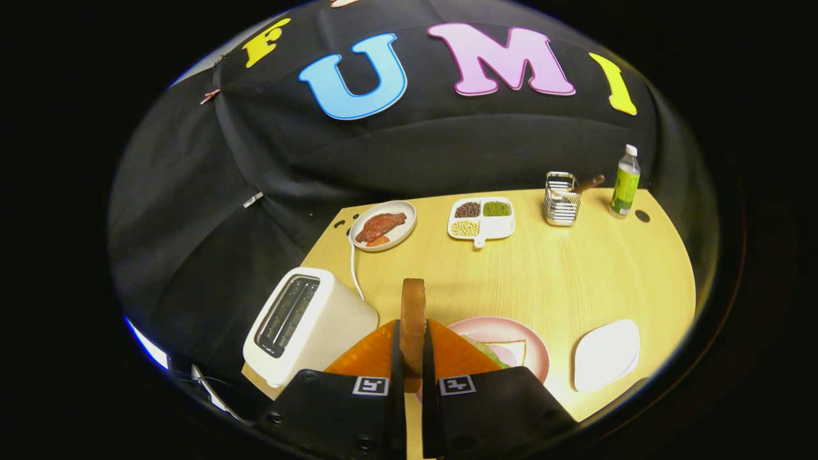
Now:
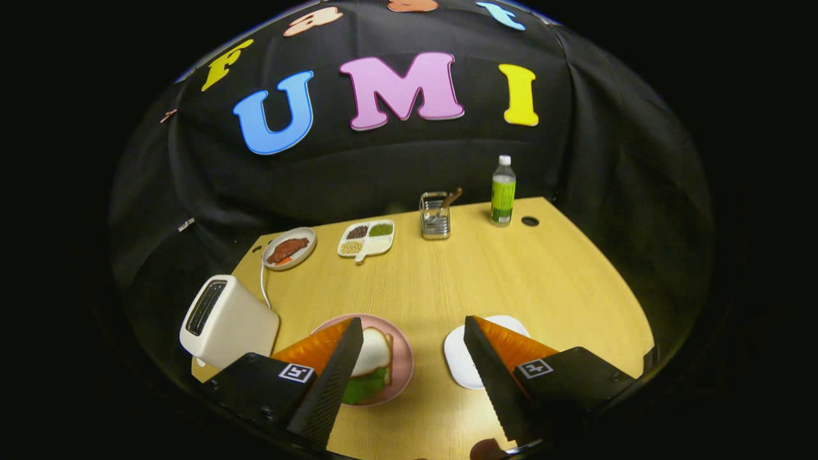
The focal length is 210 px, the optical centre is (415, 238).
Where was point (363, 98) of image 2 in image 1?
[466, 62]
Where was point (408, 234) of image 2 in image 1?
[528, 217]
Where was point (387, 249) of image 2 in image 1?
[510, 233]
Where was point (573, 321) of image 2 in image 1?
[660, 329]
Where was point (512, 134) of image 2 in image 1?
[617, 120]
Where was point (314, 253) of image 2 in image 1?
[415, 233]
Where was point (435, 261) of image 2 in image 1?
[564, 253]
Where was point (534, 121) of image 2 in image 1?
[634, 111]
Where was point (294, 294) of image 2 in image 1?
[397, 283]
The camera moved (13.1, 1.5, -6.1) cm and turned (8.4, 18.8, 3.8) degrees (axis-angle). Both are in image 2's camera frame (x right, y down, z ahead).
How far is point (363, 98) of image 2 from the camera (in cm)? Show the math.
Same point in image 1: (466, 62)
Lens distortion: too large to triangulate
Estimated depth ≈ 48.8 cm
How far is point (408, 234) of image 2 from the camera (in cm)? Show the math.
Same point in image 1: (528, 217)
Lens distortion: too large to triangulate
Estimated depth ≈ 58.0 cm
